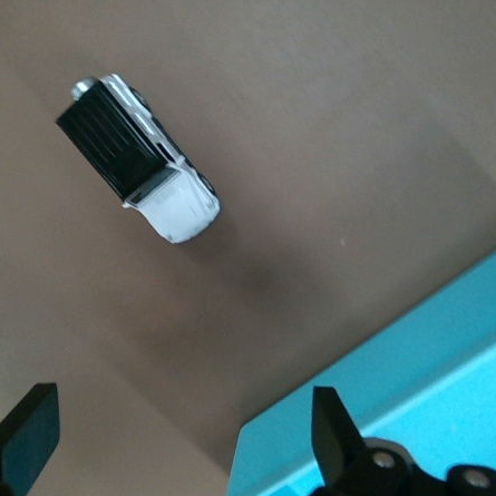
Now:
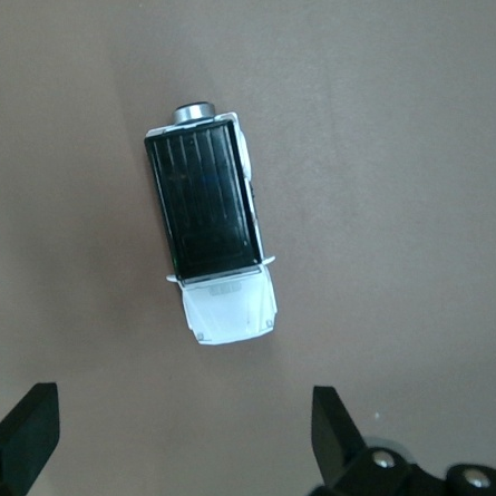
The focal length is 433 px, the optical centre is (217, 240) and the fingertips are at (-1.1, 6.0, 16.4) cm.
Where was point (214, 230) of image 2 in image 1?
[126, 156]
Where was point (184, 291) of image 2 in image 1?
[140, 210]
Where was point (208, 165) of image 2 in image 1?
[101, 117]
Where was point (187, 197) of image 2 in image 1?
[97, 144]
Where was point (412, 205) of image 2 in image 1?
[281, 68]
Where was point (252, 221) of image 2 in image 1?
[148, 138]
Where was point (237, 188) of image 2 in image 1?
[126, 122]
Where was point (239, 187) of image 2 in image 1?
[127, 121]
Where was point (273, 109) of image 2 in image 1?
[141, 55]
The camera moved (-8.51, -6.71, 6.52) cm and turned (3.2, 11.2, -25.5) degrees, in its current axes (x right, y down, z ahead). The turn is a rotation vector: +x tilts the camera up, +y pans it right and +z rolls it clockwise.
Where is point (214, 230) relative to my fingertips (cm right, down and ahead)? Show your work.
Match in image 1: (126, 156)
Lens distortion: small
Corrected for the turn = (126, 156) rotated by (-3.2, -11.2, 25.5) degrees = (80, 125)
Disparity in x = 80 - 214 = -134 px
Pixels from centre = 80 - 217 = -137 px
Depth = (focal length * move right - pixels from centre * move ahead) / disparity = (433 * (-8.51) - (-137) * 6.52) / (-134) = (-3684.83 - (-893.24)) / (-134) = -2791.59 / (-134) = 20.8 cm
Right of the camera = (x - centre x) * depth / focal length = (214 - 217) * 20.8 / 433 = -0.1 cm
Down from the camera = (y - centre y) * depth / focal length = (230 - 240) * 20.8 / 433 = -0.5 cm
From the fingertips = (right, down, depth) - fingertips = (-0.1, -0.5, 20.8) - (-1.1, 6.0, 16.4) = (1.0, -6.5, 4.4) cm
Between the fingers? no
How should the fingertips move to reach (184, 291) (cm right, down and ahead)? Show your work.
Match in image 1: (140, 210)
Lens distortion: small
Corrected for the turn = (140, 210) rotated by (-3.2, -11.2, 25.5) degrees = (68, 182)
Disparity in x = 68 - 184 = -116 px
Pixels from centre = 68 - 217 = -149 px
Depth = (focal length * move right - pixels from centre * move ahead) / disparity = (433 * (-8.51) - (-149) * 6.52) / (-116) = (-3684.83 - (-971.48)) / (-116) = -2713.35 / (-116) = 23.4 cm
Right of the camera = (x - centre x) * depth / focal length = (184 - 217) * 23.4 / 433 = -1.8 cm
Down from the camera = (y - centre y) * depth / focal length = (291 - 240) * 23.4 / 433 = 2.8 cm
From the fingertips = (right, down, depth) - fingertips = (-1.8, 2.8, 23.4) - (-1.1, 6.0, 16.4) = (-0.7, -3.2, 7.0) cm
Between the fingers? no
